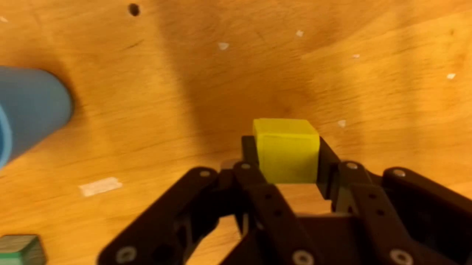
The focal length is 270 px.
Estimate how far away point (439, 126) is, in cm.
23.7
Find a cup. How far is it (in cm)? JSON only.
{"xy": [34, 99], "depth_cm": 19.3}
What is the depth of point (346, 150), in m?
0.247
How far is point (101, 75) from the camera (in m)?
0.233
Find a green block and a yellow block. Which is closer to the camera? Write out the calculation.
Green block: at (22, 250), depth ~ 27.1 cm
Yellow block: at (289, 158), depth ~ 15.0 cm
Compare the depths: 15.0 < 27.1
Answer: yellow block
